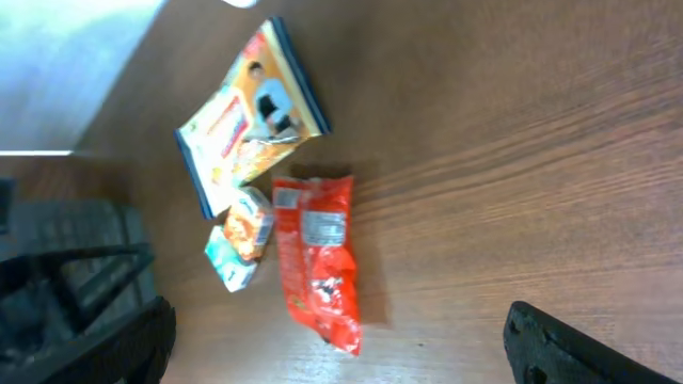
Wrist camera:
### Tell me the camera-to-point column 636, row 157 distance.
7.9 inches

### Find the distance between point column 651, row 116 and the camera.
7.7 inches

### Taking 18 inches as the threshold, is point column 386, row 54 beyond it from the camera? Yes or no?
no

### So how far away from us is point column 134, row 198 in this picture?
27.2 inches

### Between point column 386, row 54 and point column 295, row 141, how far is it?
4.8 inches

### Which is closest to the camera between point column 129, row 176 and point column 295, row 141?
point column 295, row 141

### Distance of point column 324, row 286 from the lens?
12.6 inches

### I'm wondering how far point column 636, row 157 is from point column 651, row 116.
0.9 inches

